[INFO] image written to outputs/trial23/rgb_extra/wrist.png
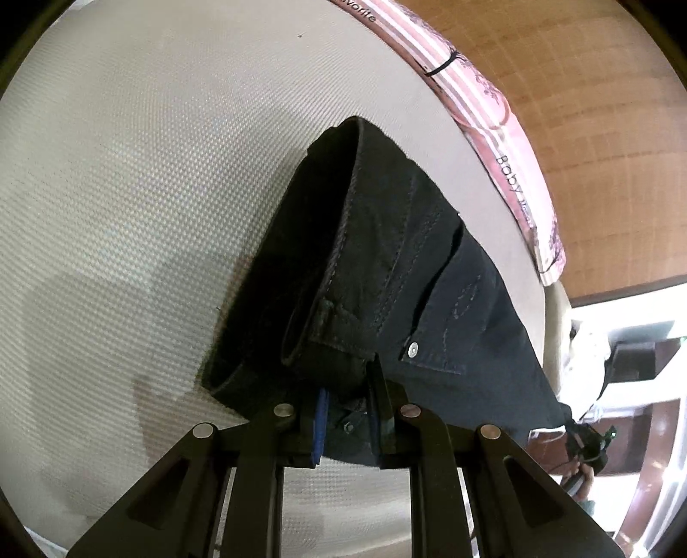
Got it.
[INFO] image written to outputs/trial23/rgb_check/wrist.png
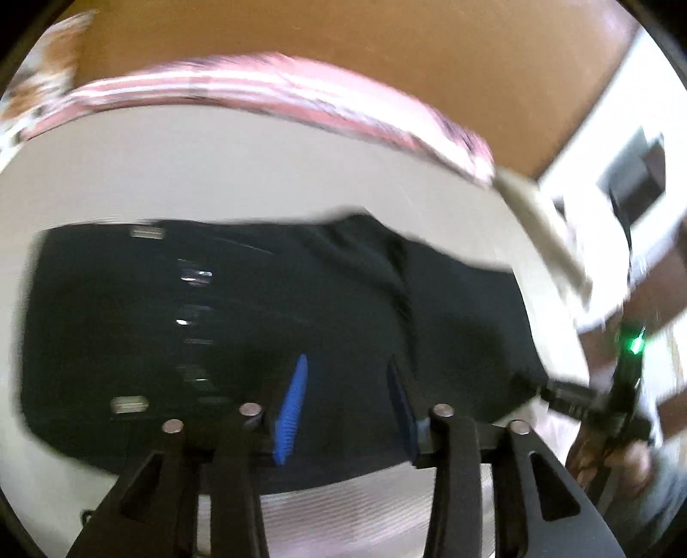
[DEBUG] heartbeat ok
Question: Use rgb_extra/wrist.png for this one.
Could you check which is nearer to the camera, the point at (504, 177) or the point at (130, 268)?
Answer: point at (130, 268)

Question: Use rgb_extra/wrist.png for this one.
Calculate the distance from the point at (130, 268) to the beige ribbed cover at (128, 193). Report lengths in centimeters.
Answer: 4

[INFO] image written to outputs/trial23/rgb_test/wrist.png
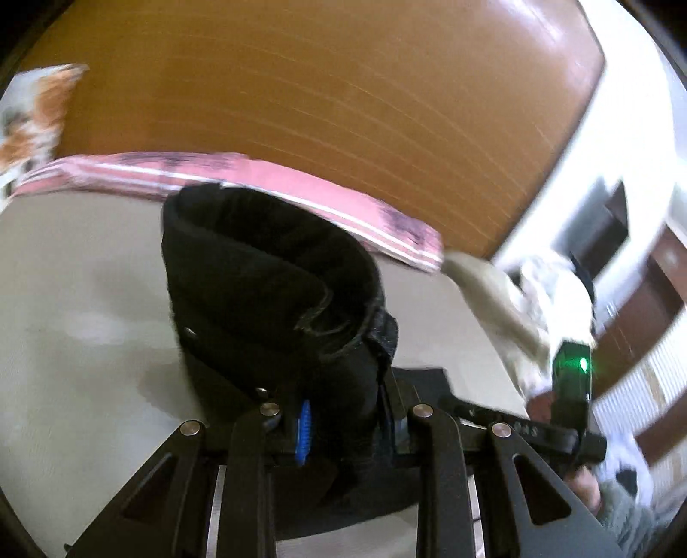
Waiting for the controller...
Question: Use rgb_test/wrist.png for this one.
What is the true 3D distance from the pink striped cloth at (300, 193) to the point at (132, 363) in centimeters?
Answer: 40

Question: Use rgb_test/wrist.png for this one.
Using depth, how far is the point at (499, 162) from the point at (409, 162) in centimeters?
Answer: 31

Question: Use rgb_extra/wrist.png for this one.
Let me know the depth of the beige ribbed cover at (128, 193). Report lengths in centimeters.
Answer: 9

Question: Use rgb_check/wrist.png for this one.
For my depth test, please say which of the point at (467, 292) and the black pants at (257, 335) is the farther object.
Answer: point at (467, 292)

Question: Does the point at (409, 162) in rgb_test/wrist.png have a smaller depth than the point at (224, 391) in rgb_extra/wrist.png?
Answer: no

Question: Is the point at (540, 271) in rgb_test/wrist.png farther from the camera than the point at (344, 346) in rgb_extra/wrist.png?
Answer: yes

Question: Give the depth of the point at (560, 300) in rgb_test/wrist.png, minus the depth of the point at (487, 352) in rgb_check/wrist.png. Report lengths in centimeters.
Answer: 65

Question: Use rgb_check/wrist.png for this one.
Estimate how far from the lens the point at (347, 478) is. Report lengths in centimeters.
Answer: 15

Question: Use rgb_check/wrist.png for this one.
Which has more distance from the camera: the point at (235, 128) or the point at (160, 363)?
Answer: point at (235, 128)

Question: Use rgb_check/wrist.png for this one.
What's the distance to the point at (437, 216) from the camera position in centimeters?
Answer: 39

